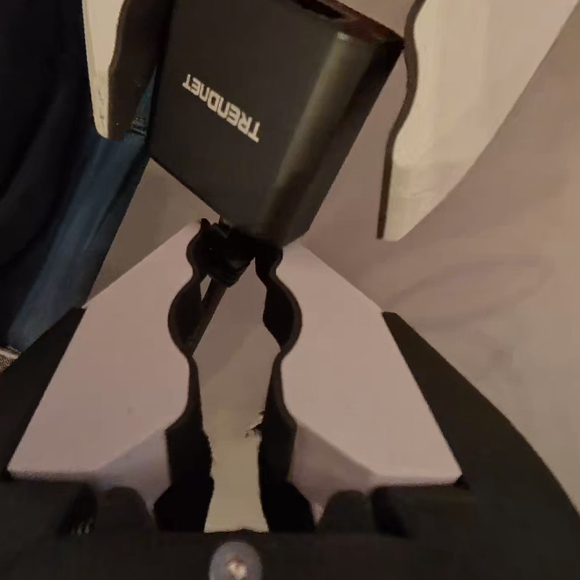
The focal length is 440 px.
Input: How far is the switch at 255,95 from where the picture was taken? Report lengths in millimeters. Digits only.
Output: 93
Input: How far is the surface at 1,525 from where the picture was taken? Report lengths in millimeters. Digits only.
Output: 54
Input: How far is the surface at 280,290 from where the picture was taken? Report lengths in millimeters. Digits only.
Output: 102
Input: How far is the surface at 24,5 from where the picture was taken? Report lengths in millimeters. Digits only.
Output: 252
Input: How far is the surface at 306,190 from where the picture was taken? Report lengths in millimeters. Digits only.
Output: 101
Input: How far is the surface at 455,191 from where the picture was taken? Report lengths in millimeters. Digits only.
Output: 300
